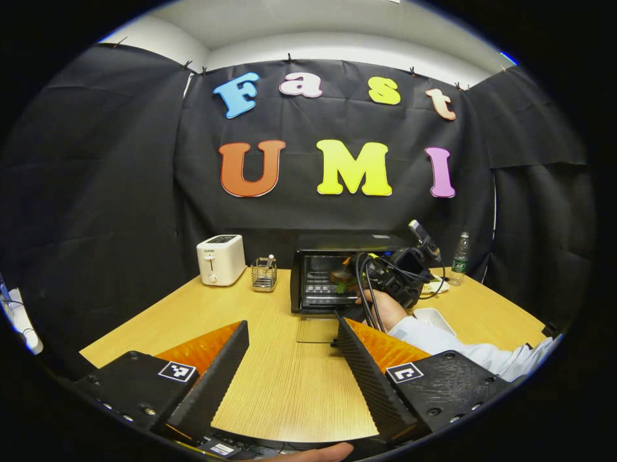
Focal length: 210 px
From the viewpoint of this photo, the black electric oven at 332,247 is 48.1 centimeters away.
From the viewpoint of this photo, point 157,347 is 26.6 centimeters away.
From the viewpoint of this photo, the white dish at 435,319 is 37.8 centimeters away.
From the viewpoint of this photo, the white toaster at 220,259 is 59.8 centimeters away.
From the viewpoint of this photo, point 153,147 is 62.3 centimeters away.
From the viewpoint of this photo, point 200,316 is 43.0 centimeters away.
